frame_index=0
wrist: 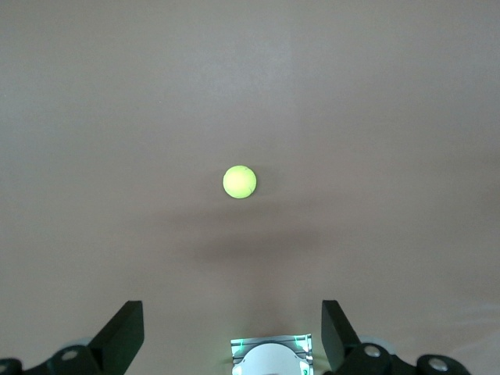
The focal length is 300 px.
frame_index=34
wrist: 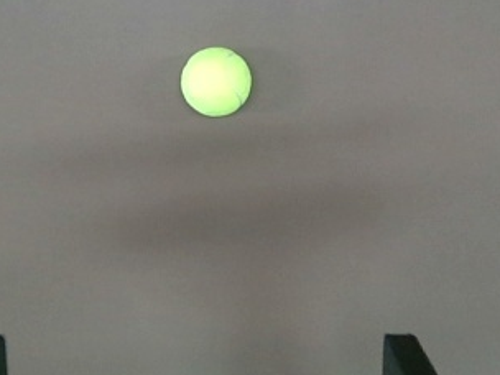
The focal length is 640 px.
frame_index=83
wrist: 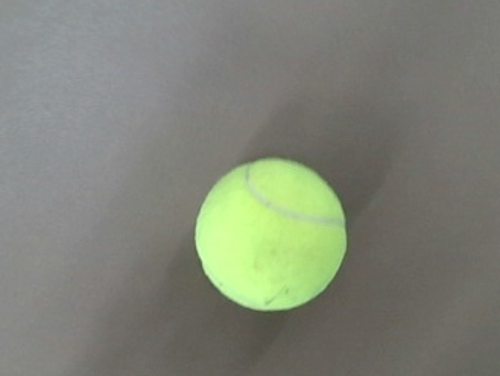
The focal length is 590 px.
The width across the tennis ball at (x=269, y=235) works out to six centimetres.
